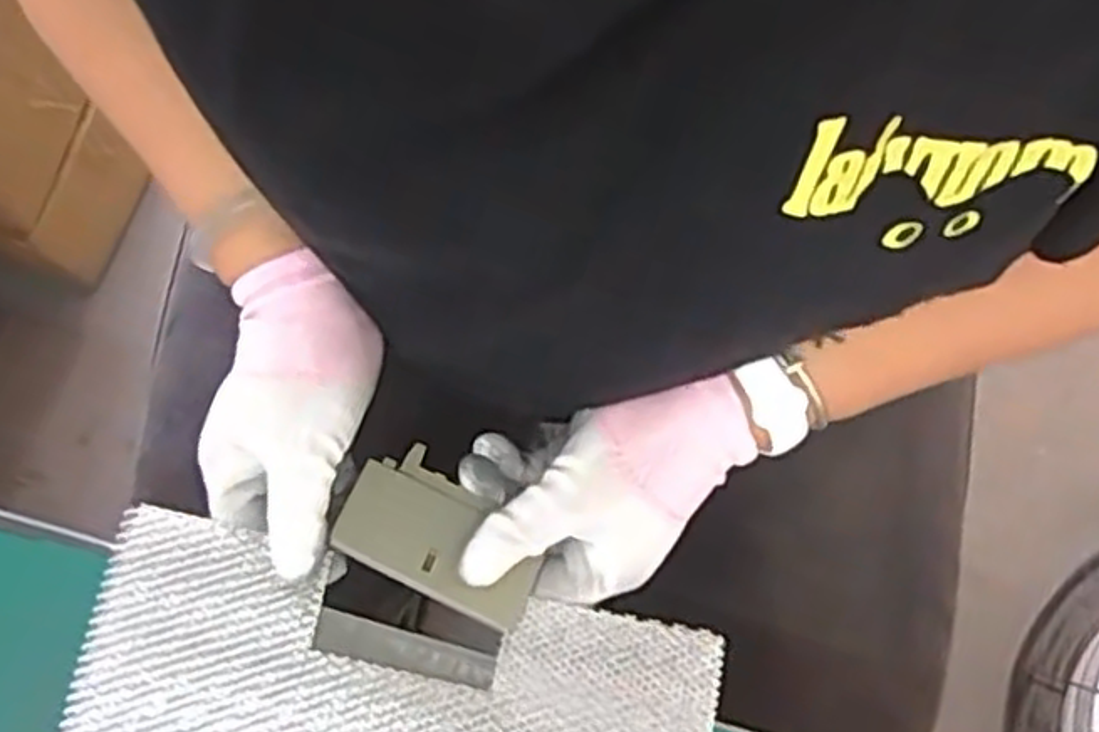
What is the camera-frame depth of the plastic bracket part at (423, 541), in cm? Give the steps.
Opposite edges: (348, 491), (536, 583)
Physical size across the line of sight ≈ 8.9 cm
Size in the image = √((536 - 348)² + (583 - 491)²) = 209 px
Focal length ≈ 1040 px
Distance = focal length × physical size / size in the image = 1040 × 8.9 / 209 = 44.3 cm
